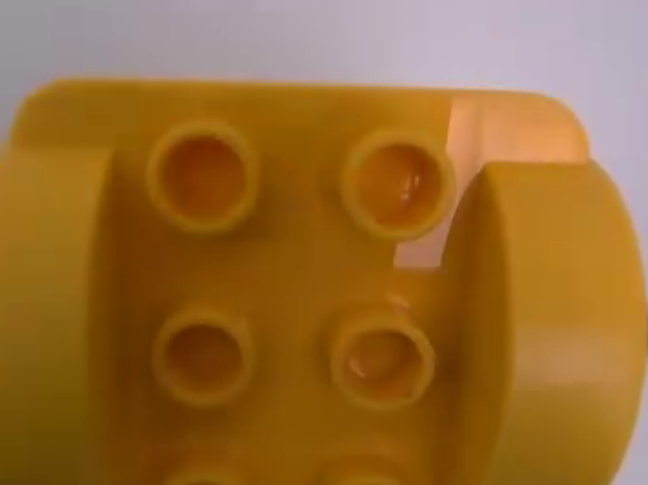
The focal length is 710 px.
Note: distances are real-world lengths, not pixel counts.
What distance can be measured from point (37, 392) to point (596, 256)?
1.97 inches

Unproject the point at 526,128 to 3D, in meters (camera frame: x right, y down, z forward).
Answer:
(0.019, -0.011, 0.071)

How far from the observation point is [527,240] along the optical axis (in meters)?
0.063

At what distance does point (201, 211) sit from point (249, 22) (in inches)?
3.65

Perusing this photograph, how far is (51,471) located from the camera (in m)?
0.061

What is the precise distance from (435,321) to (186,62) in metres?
0.098

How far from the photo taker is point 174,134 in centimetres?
6.1

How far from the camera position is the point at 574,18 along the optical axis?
14.9 cm

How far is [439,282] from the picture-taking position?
0.069 metres

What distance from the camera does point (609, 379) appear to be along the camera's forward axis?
61 millimetres

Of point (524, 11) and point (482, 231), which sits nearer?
point (482, 231)

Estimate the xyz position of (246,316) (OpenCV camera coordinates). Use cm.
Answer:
(-0.7, 0.7, 6.7)

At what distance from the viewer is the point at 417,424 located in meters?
0.070

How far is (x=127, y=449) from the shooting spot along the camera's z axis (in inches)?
2.66

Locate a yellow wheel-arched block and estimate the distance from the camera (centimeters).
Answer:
(275, 301), 6.7 centimeters

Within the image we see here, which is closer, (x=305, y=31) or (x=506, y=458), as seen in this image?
(x=506, y=458)
